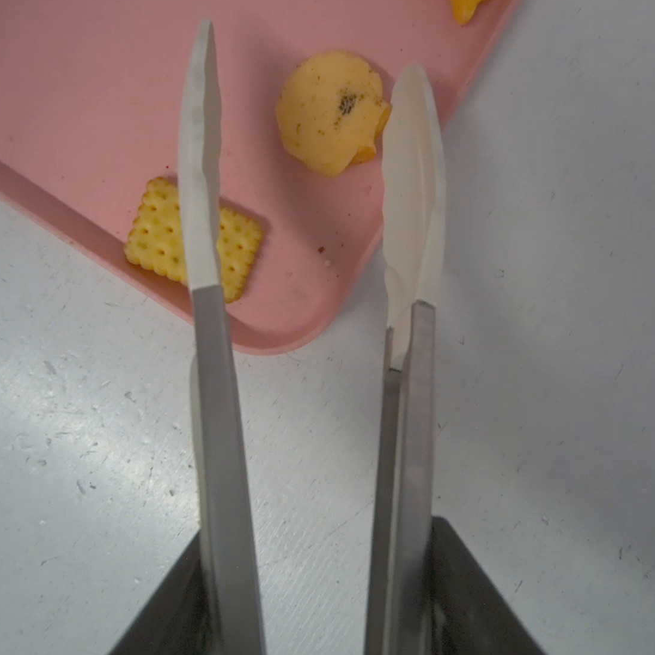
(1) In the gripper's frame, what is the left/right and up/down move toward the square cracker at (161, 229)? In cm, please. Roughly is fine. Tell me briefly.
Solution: You'd move 5 cm left and 5 cm up.
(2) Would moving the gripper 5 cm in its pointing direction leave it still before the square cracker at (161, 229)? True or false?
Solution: true
